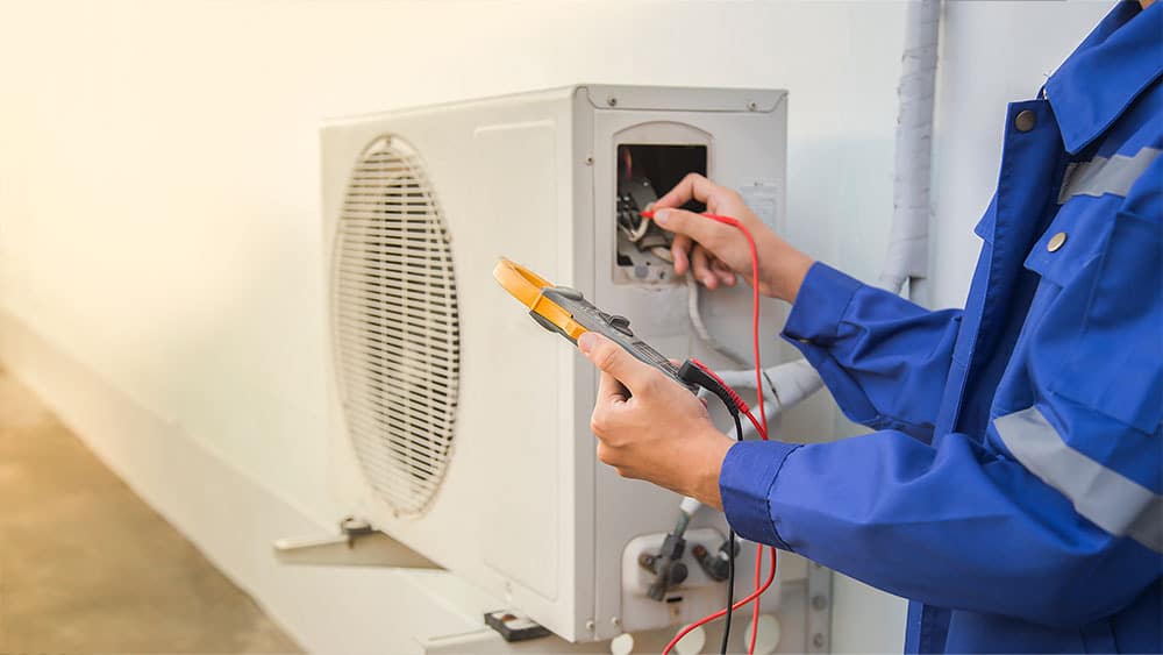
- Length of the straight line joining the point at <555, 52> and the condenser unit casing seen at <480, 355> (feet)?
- Estimated: 1.6 feet.
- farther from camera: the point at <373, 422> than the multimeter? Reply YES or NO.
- YES
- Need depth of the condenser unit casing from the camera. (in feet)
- It's about 5.8 feet away.
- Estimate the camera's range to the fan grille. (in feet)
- Around 6.3 feet.
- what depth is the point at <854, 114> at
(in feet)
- Depth: 6.1 feet.
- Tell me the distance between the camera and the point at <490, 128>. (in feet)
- 5.6 feet or so.
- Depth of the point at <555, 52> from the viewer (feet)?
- Roughly 6.9 feet.
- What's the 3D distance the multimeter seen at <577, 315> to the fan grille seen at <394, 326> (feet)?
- Around 1.6 feet.
